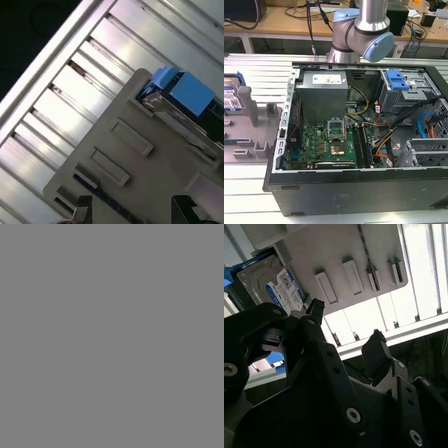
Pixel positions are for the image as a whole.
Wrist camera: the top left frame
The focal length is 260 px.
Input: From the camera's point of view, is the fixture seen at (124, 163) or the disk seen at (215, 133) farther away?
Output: the fixture
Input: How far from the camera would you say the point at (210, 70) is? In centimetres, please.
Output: Approximately 33.5 cm.
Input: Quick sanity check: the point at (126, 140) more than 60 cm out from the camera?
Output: No
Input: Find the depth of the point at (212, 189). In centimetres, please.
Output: Approximately 27.0 cm.
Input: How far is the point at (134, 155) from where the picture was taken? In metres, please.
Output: Close to 0.326 m.
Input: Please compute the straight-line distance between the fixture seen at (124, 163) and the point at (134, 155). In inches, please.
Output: Close to 0.6 in.
